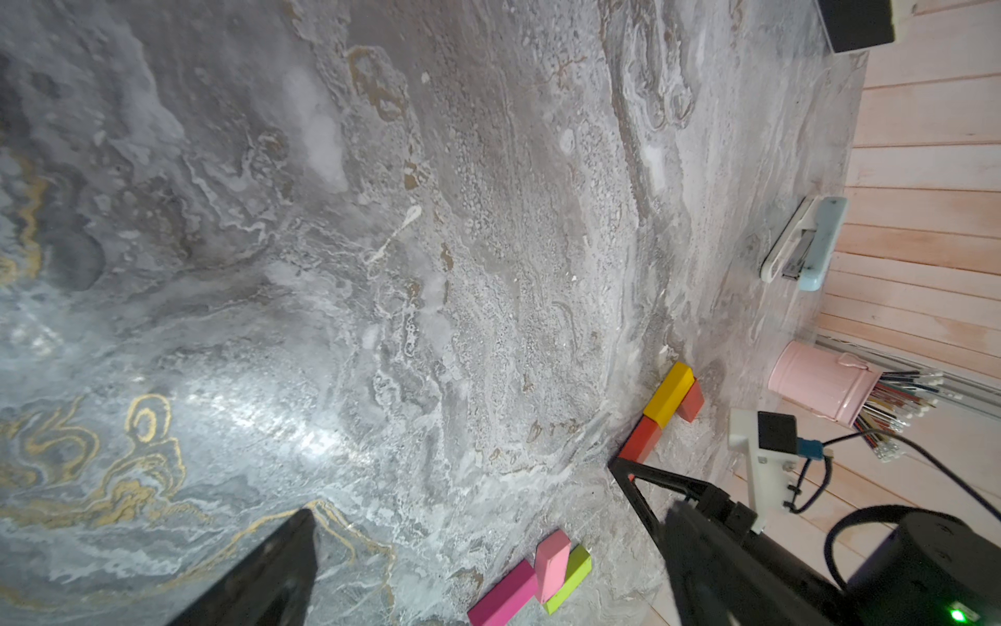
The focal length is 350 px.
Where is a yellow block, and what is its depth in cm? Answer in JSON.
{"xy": [679, 381], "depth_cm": 32.8}
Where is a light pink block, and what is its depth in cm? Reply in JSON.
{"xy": [554, 549], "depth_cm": 29.8}
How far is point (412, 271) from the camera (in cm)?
14.6
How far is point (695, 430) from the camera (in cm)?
45.8
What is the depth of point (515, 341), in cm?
19.8
